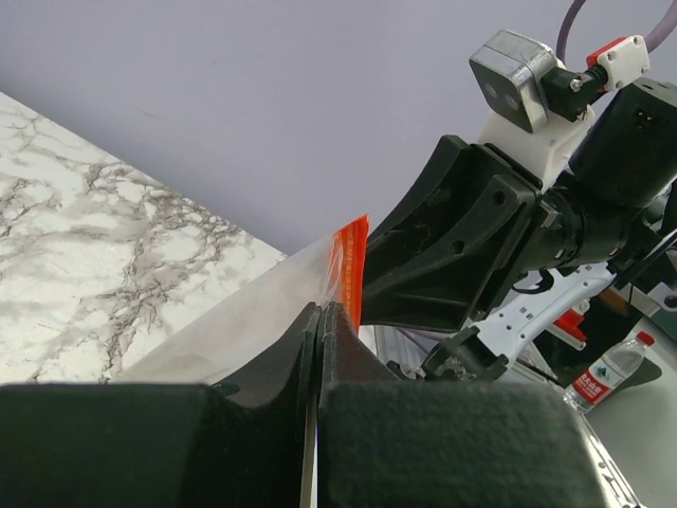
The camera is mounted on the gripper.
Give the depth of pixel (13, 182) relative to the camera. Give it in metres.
0.474

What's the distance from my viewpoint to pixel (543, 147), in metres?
0.216

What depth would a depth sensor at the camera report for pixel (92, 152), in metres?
0.618

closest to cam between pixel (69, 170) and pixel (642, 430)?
pixel (69, 170)

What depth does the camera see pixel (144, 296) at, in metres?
0.454

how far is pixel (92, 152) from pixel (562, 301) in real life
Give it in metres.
0.684

